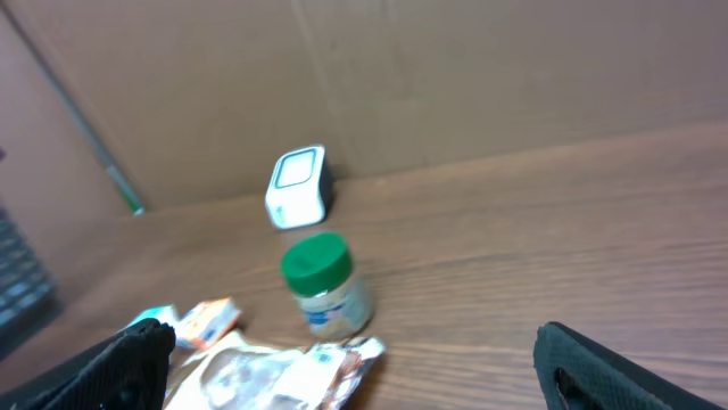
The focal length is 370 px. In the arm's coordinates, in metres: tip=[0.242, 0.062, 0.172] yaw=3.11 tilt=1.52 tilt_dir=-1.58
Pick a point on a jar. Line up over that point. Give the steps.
Jar: at (324, 283)
Going straight down, the gripper lands: below the picture
Offset right in the picture ≈ -0.073 m
Offset up in the picture ≈ 0.182 m
Picture right, in the arm's axes = (cos(yaw), sin(yaw)) = (cos(3.11), sin(3.11)) = (-1.000, 0.032)
Picture up, in the arm's axes = (-sin(yaw), cos(yaw)) = (-0.032, -1.000)
Move = offset right × picture right + offset up × picture up = -0.073 × (-1.000, 0.032) + 0.182 × (-0.032, -1.000) = (0.067, -0.184) m
New position = tip + move = (0.242, 0.062) + (0.067, -0.184) = (0.309, -0.122) m
Distance to move = √(0.067² + (-0.184)²) = 0.196 m
Already lined up (within 0.02 m)? 0.196 ≥ 0.02, so no
